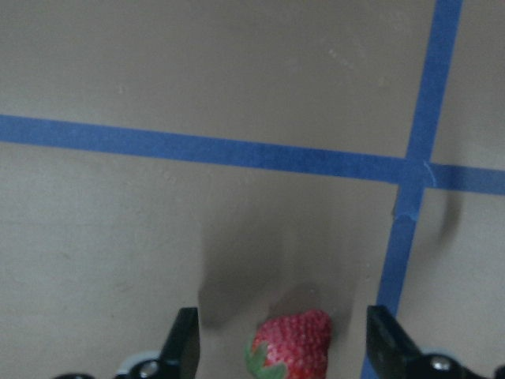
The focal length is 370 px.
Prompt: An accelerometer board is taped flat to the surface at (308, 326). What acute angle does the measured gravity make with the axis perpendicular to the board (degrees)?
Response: 74 deg

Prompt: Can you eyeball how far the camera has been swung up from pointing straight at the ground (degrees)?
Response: 13 deg

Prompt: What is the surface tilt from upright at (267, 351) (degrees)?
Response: 42 deg

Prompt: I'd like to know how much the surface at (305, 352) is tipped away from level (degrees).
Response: 48 deg

